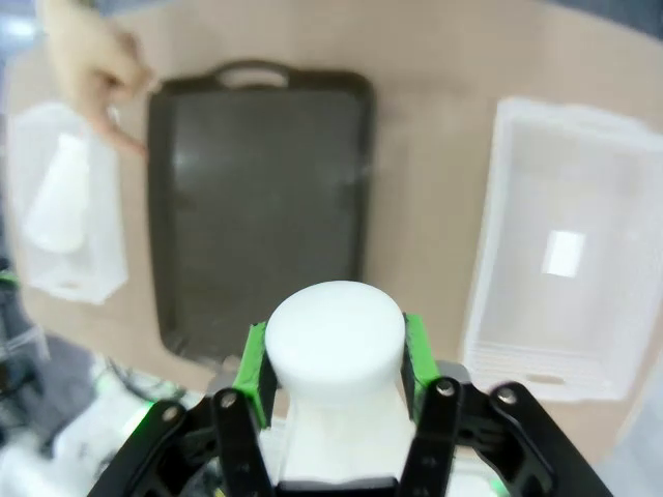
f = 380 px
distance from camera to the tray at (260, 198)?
It's roughly 17.0 in from the lens.
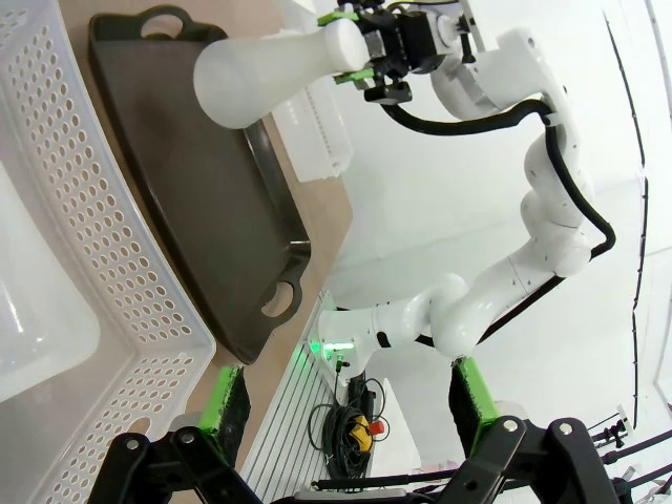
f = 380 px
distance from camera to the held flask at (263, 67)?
It's roughly 12.4 in from the lens.
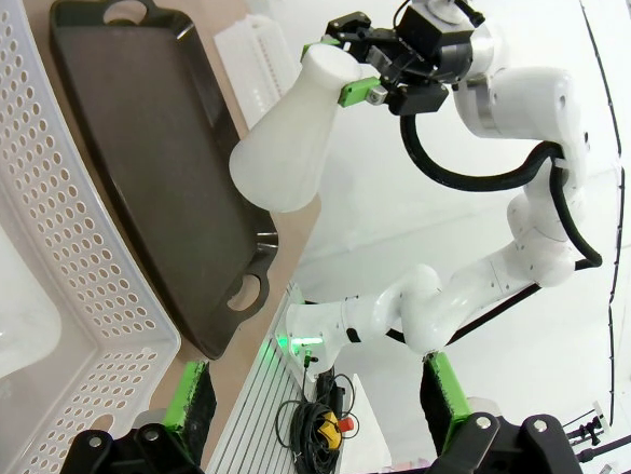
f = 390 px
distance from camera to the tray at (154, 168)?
It's roughly 15.4 in from the lens.
